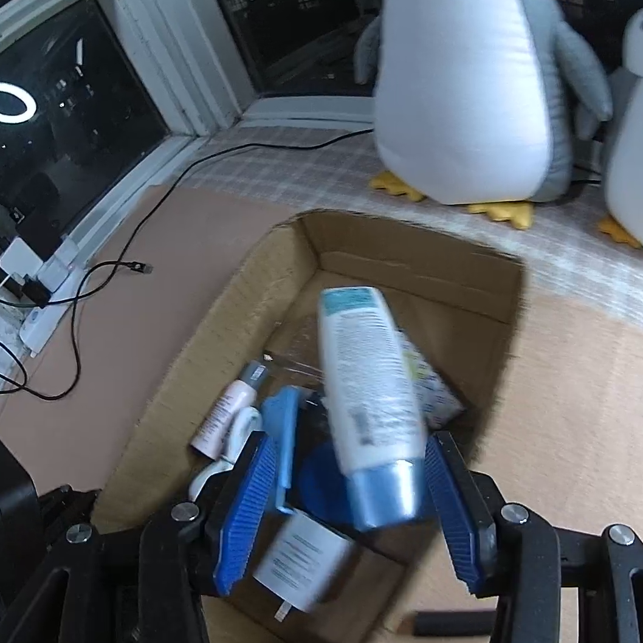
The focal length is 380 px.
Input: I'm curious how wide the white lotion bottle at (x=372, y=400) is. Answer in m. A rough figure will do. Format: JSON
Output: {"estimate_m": 0.05}
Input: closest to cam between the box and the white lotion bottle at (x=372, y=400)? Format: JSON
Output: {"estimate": "white lotion bottle"}
